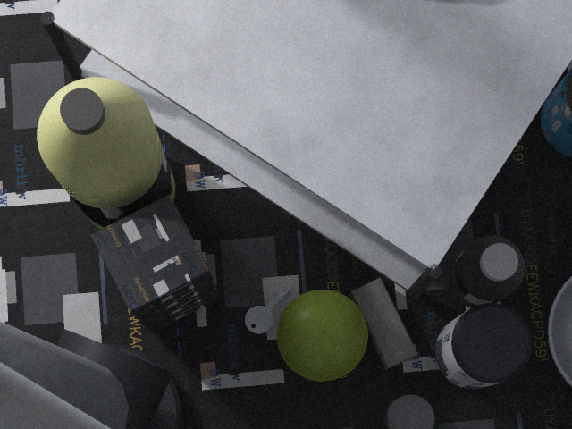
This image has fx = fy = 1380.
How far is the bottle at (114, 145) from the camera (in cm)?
102.0
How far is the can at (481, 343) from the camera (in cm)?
111.8
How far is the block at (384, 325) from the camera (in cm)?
121.6
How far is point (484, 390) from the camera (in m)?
1.237
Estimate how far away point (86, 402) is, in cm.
91.5
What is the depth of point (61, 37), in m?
1.151
